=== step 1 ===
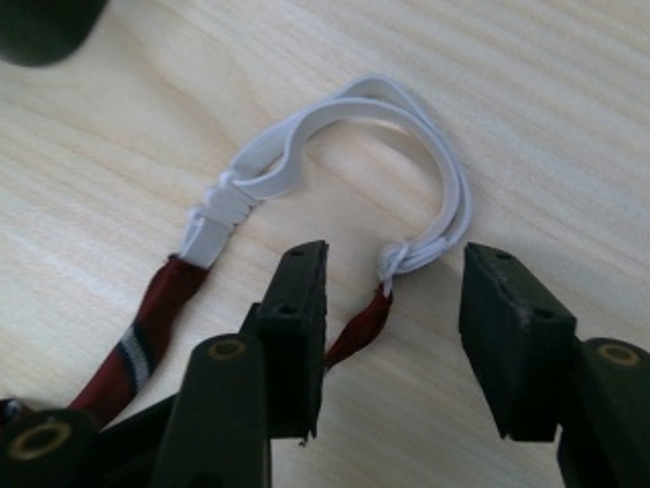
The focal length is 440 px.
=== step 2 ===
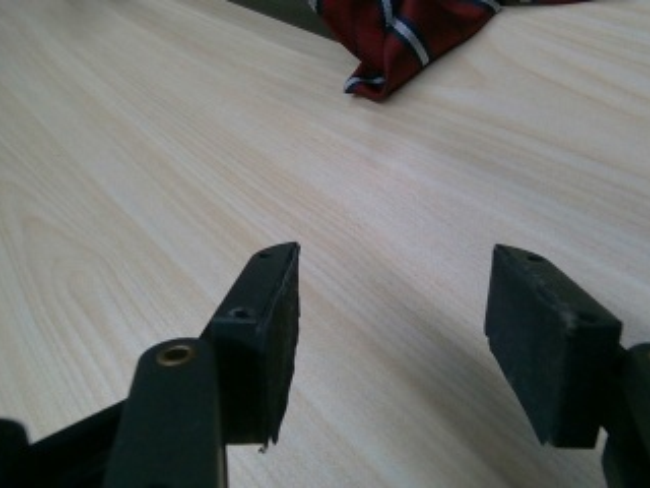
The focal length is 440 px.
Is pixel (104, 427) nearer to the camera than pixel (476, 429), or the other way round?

pixel (104, 427)

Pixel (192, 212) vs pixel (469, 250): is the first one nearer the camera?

No

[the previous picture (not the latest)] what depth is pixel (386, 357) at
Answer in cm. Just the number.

12.1

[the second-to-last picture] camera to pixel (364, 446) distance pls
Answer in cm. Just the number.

12.2

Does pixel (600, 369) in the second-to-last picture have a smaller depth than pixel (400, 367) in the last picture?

Yes

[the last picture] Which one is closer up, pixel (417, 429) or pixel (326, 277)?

pixel (417, 429)

